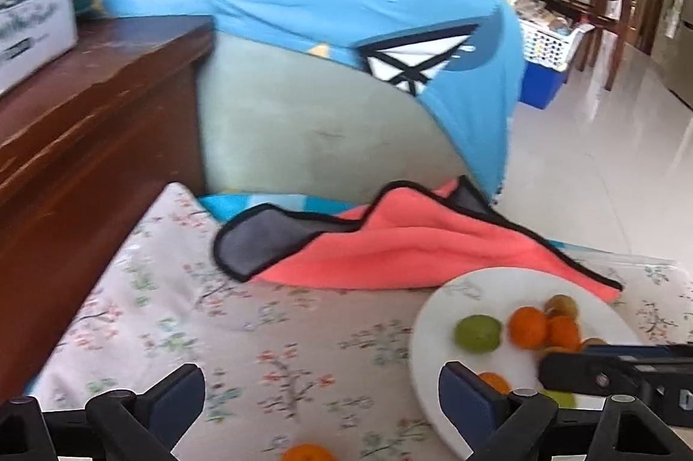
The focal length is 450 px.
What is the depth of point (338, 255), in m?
0.346
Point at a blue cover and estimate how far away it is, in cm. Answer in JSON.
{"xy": [350, 11], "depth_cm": 34.2}
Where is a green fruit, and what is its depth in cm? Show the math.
Location: (477, 334)
Opposite edges: (478, 314), (478, 353)
Span in pixels = 353 − 314 = 39 px
Physical span ≈ 2.7 cm
Distance = focal length × physical span / span in pixels = 450 × 2.7 / 39 = 31.2 cm
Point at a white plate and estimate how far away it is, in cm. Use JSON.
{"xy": [497, 290], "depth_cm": 35.0}
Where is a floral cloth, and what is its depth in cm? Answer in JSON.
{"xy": [297, 366], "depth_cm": 30.2}
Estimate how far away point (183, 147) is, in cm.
41.3
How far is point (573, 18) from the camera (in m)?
1.544
